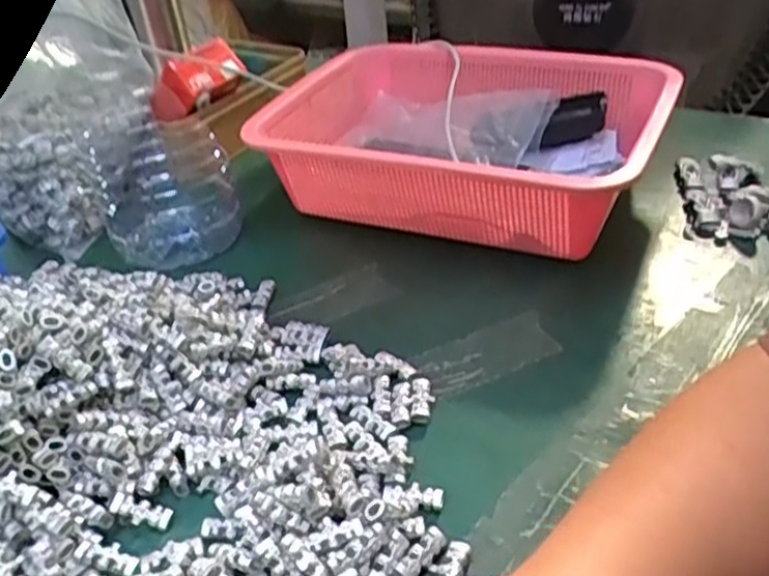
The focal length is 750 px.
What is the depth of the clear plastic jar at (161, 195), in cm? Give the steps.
Edges: (145, 98), (189, 265)
Real size ≈ 14.3 cm
Apparent size = sqrt((189 - 145)^2 + (265 - 98)^2) = 173 px
Depth = focal length * real size / apparent size = 750 * 14.3 / 173 = 62.0 cm
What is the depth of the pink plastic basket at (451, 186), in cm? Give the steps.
Edges: (267, 104), (646, 168)
Real size ≈ 30.8 cm
Apparent size = sqrt((646 - 267)^2 + (168 - 104)^2) = 384 px
Depth = focal length * real size / apparent size = 750 * 30.8 / 384 = 60.2 cm
